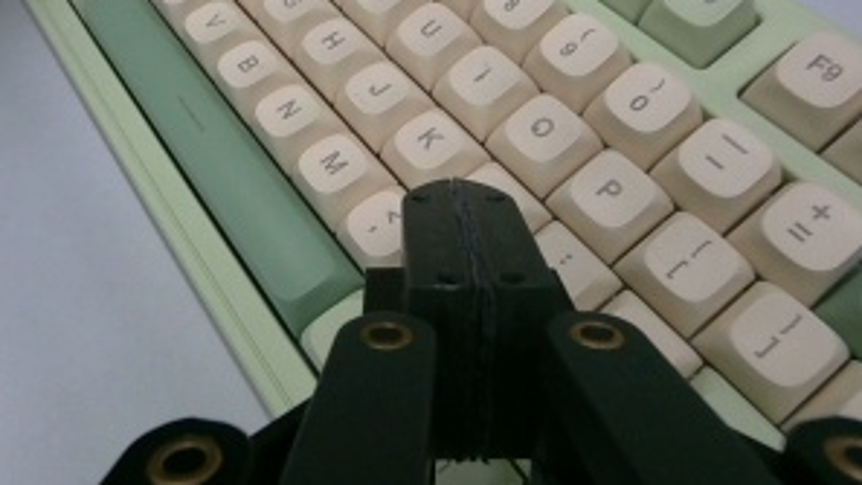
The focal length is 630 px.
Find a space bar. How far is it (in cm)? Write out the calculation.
Location: (306, 274)
Endpoints: (184, 170), (242, 126)
Size in pixels = √((242 - 184)² + (170 - 126)²) = 73 px
Real size ≈ 1.6 cm
Depth = focal length · real size / size in pixels = 630 · 1.6 / 73 = 13.8 cm
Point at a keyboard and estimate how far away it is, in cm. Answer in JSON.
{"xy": [349, 21], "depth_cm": 15.8}
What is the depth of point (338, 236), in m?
0.132
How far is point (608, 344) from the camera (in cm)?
6.5
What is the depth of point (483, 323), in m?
0.072
